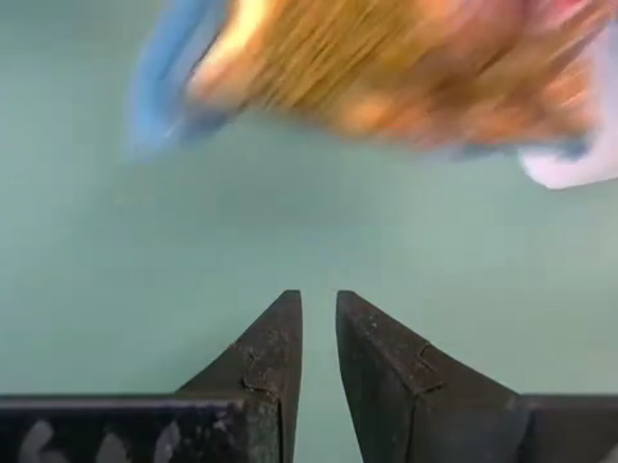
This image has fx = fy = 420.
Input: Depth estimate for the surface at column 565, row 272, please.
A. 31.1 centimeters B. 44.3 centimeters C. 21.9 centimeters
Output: C.
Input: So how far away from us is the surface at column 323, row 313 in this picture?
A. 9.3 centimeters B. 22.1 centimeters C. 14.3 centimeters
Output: C.
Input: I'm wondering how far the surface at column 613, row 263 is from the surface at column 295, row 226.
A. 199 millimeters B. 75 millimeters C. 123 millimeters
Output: A.
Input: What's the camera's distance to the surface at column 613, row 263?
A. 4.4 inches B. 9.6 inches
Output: B.
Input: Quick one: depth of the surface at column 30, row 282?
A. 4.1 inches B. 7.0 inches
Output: A.
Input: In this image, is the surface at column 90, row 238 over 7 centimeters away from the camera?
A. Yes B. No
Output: A.
